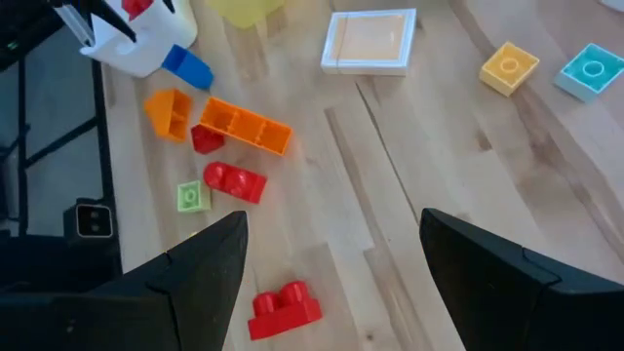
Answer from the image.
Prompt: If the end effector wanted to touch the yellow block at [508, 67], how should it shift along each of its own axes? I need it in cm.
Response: Right 16.1 cm, then up 4.6 cm, then forward 19.3 cm.

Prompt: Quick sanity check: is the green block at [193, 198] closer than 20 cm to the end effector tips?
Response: No.

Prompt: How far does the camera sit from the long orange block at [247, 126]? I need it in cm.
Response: 34.8 cm.

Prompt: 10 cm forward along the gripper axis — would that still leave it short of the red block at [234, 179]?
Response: Yes.

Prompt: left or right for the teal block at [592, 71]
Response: Right.

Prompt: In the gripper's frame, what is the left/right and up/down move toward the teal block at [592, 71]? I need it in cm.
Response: Right 21.6 cm, then up 4.3 cm.

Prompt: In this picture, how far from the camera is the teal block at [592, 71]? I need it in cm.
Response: 25.3 cm.

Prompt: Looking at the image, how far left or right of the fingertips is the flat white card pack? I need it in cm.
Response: Right 5.0 cm.

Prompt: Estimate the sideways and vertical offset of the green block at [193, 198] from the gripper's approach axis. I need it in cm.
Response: Left 14.5 cm, then down 9.9 cm.

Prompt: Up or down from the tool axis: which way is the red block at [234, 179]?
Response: Down.

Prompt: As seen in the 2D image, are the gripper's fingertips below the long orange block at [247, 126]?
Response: Yes.

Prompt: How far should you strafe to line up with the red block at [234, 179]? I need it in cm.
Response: Left 9.0 cm.

